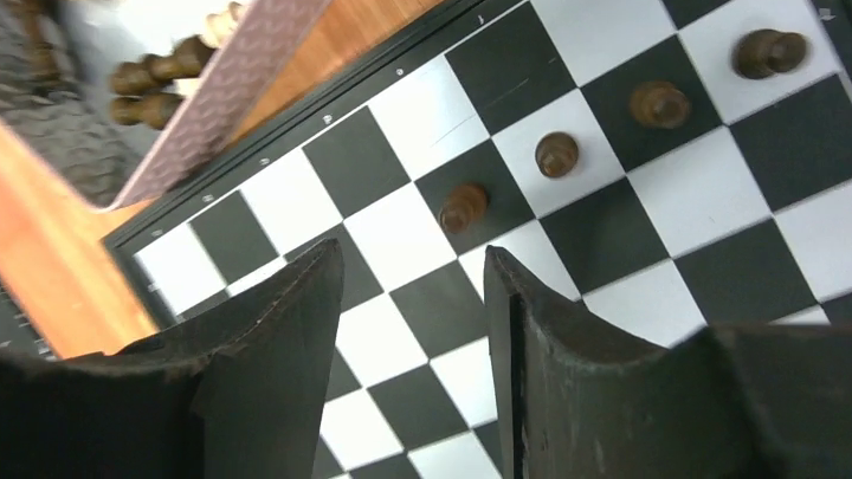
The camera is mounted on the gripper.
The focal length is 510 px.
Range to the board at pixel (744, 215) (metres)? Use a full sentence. The board at pixel (744, 215) is at a depth of 0.17 m.
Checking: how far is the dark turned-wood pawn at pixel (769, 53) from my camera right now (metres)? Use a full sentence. Judging by eye, the dark turned-wood pawn at pixel (769, 53) is 0.14 m from the camera.
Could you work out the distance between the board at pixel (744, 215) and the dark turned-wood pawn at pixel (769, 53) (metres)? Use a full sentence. The vector from the board at pixel (744, 215) to the dark turned-wood pawn at pixel (769, 53) has a length of 0.06 m.
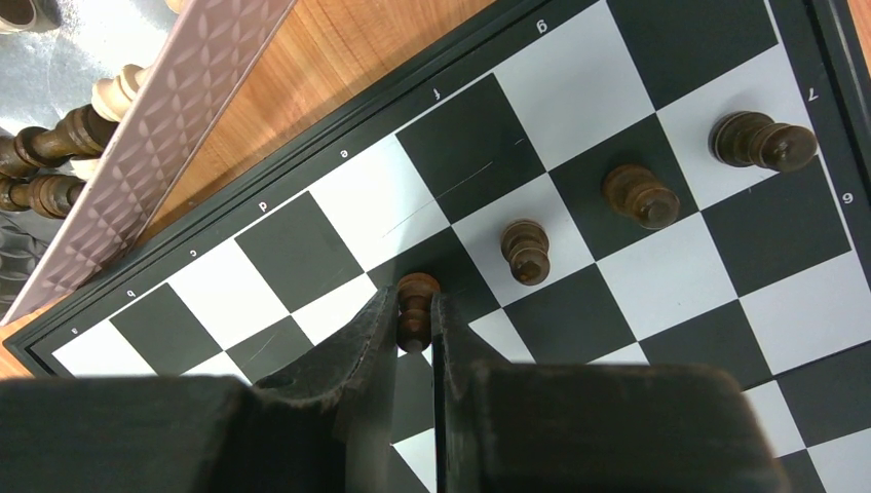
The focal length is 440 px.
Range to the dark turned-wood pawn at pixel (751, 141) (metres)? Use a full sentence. The dark turned-wood pawn at pixel (751, 141) is at a depth of 0.11 m.
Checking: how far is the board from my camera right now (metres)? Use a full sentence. Judging by eye, the board is 0.13 m from the camera.
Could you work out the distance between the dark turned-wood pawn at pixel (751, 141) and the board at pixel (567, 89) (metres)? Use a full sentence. The vector from the dark turned-wood pawn at pixel (751, 141) to the board at pixel (567, 89) has a length of 0.05 m.
